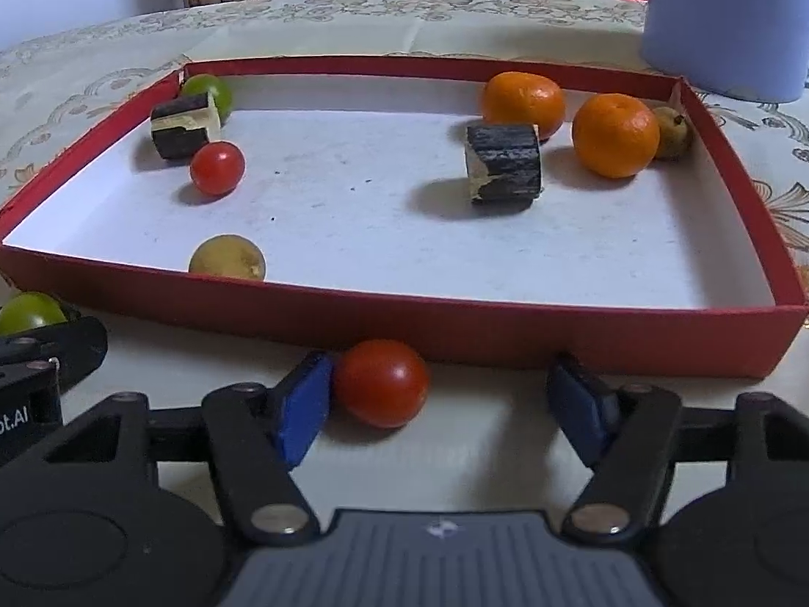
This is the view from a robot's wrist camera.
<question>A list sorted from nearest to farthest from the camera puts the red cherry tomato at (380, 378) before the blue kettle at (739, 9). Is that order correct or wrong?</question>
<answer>correct</answer>
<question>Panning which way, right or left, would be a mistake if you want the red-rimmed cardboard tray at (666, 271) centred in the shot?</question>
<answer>left</answer>
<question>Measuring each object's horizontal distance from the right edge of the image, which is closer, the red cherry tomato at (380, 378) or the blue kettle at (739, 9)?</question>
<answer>the blue kettle</answer>
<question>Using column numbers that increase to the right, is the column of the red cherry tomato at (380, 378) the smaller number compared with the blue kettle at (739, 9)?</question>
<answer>yes</answer>
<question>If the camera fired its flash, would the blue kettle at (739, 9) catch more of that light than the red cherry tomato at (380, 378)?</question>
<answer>no</answer>
